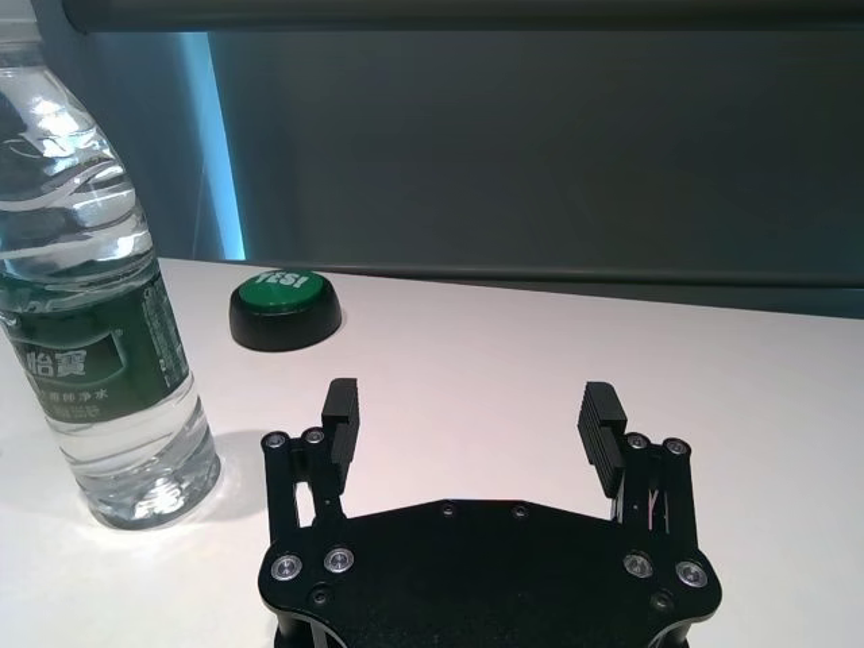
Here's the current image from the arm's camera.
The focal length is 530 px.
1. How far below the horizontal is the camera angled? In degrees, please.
Roughly 31 deg
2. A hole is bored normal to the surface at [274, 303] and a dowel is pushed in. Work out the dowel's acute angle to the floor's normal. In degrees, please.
Roughly 13 deg
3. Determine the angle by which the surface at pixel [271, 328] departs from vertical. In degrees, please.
Roughly 16 deg
